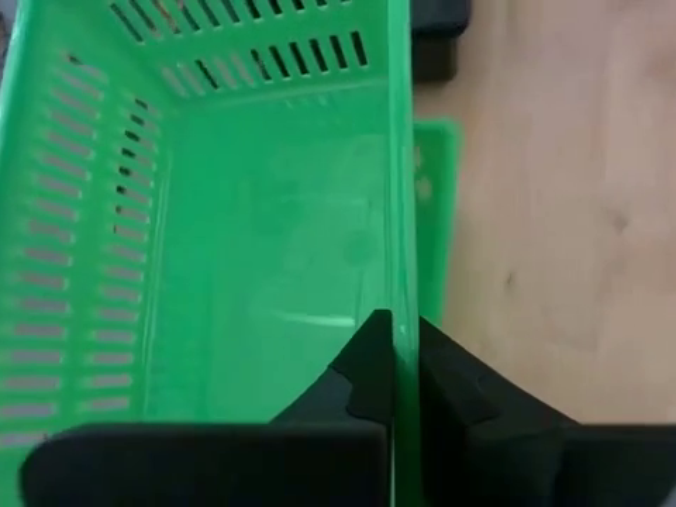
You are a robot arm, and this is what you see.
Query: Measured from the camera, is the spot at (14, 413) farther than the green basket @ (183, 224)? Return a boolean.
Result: False
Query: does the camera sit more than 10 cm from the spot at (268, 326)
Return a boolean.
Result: True
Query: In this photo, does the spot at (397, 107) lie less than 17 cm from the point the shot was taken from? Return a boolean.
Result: True
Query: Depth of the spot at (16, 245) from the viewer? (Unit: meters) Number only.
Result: 0.138
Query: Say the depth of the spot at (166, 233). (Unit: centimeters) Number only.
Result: 18.8
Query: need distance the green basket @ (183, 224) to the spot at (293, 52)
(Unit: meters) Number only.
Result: 0.080
